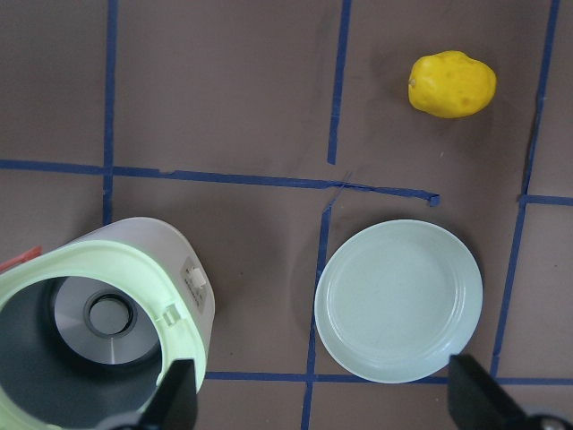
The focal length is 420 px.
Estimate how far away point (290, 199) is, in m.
0.477
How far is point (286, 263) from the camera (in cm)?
49.0
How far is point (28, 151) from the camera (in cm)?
44.6
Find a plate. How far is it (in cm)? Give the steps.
Pixel: (400, 293)
Edges: (337, 362), (459, 240)
Span in the image = sqrt((459 - 337)^2 + (362 - 240)^2) = 173 px
Real span ≈ 20.0 cm
Distance from the camera = focal length * real span / span in the image = 420 * 20.0 / 173 = 48.6 cm
